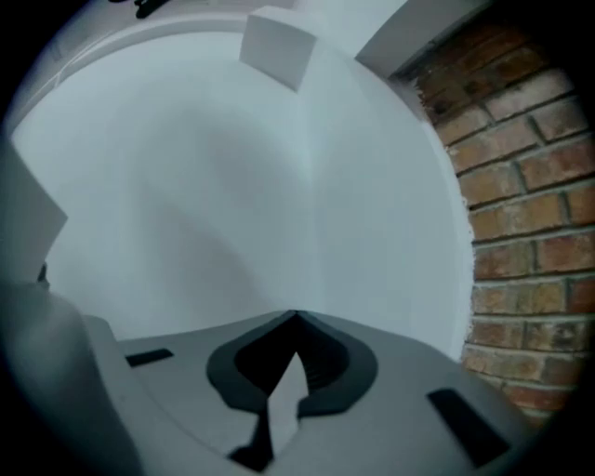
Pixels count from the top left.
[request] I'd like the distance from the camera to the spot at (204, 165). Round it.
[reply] I'd say 0.18 m.
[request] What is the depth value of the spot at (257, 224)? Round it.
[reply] It's about 0.21 m away.
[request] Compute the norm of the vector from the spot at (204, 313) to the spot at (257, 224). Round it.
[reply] About 0.15 m, straight-line.
